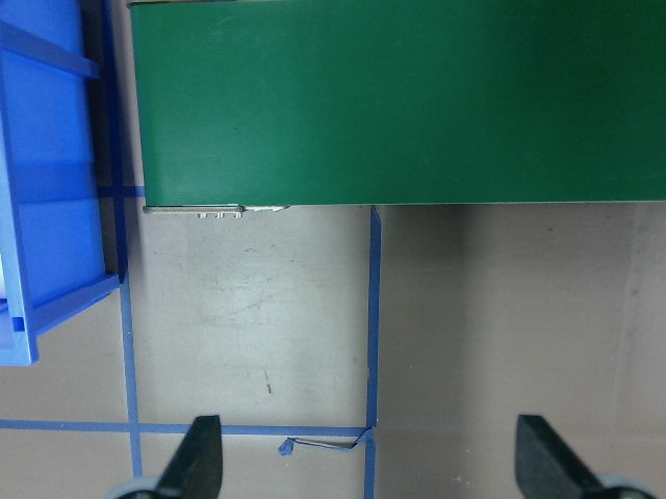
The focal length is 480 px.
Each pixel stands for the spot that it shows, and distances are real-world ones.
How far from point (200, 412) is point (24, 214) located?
25.1 centimetres

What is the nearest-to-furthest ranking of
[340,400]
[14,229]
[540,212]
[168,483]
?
[168,483] → [14,229] → [540,212] → [340,400]

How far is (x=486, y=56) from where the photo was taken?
1.172ft

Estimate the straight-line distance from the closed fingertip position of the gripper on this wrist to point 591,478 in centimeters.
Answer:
6.8

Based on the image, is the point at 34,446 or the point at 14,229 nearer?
the point at 14,229

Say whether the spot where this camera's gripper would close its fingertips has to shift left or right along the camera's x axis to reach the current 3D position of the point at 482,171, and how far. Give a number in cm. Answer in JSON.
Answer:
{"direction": "right", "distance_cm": 10.0}

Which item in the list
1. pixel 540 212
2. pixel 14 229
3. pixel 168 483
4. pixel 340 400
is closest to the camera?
pixel 168 483

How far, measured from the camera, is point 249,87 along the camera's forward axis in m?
0.364

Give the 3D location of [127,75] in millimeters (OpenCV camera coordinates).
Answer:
(-186, -158, 430)

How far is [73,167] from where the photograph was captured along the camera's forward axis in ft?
1.330

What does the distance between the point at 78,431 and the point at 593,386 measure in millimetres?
518

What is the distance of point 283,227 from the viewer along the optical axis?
45.1 centimetres

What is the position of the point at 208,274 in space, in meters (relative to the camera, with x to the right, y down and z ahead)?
(-0.121, 0.022, 0.461)

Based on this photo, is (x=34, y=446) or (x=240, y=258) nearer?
(x=240, y=258)

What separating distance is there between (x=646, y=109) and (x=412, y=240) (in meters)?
0.209

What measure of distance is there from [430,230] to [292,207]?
0.129 meters

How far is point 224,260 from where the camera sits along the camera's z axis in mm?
458

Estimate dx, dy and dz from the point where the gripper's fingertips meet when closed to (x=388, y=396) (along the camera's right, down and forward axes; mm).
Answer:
(40, 86, 317)

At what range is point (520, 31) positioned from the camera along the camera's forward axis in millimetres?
354

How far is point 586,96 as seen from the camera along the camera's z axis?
0.361 metres

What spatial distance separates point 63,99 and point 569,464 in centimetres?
42.6

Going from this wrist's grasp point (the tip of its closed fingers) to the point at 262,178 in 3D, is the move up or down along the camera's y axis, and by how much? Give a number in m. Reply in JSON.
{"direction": "up", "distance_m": 0.114}

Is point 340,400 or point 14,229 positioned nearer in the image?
point 14,229

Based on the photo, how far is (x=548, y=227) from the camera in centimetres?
44.6

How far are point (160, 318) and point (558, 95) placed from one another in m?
0.398

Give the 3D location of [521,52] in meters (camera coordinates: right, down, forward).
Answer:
(0.137, -0.147, 0.356)

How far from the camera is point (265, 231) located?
45.2 cm
